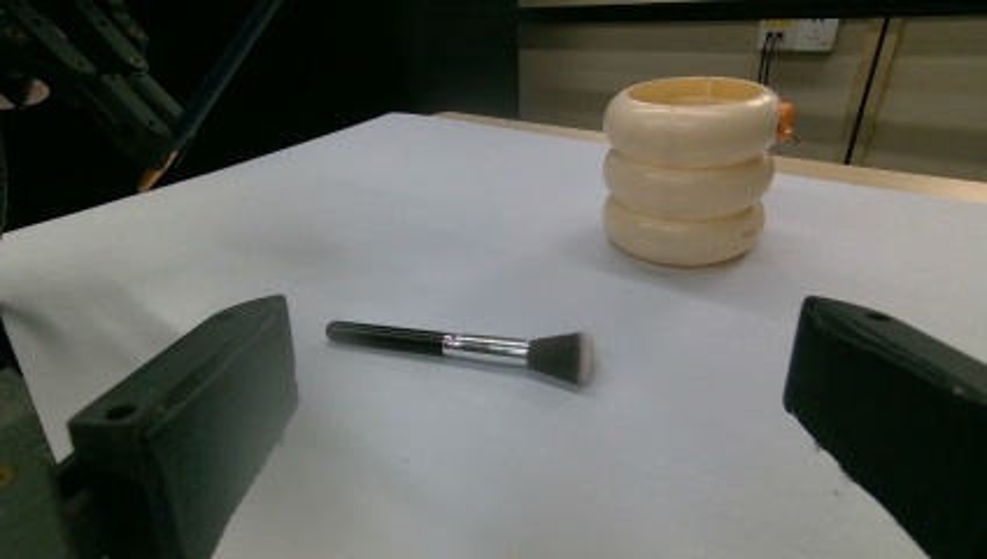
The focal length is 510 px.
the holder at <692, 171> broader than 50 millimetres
Yes

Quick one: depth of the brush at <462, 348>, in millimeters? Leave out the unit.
259

